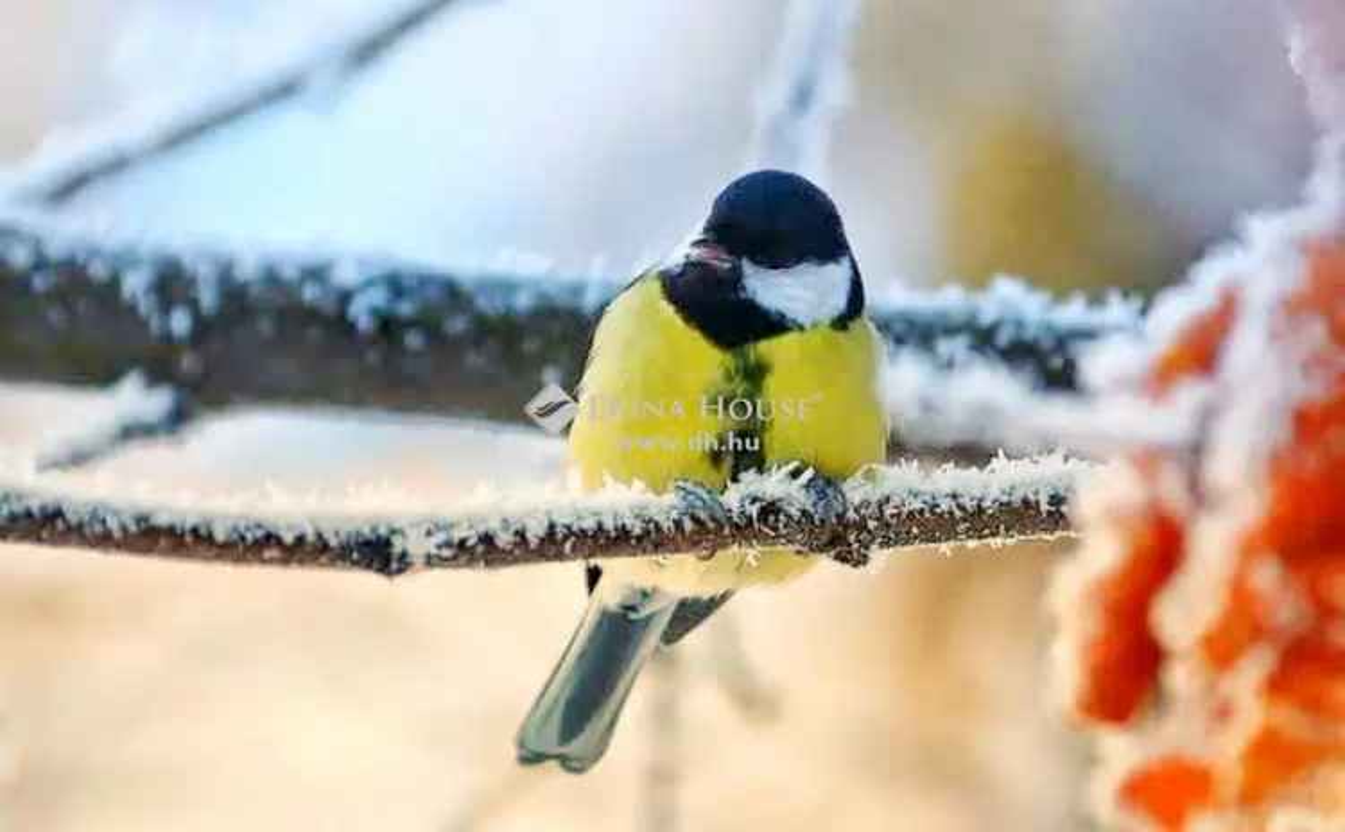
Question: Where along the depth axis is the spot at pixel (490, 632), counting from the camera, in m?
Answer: 0.773 m

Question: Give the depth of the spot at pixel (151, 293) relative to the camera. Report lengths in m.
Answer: 0.588 m

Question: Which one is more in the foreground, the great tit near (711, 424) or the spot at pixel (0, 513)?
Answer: the spot at pixel (0, 513)

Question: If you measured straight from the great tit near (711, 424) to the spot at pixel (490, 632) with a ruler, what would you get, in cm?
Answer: 23.0 cm

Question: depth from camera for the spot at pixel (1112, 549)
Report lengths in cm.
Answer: 41.8 cm

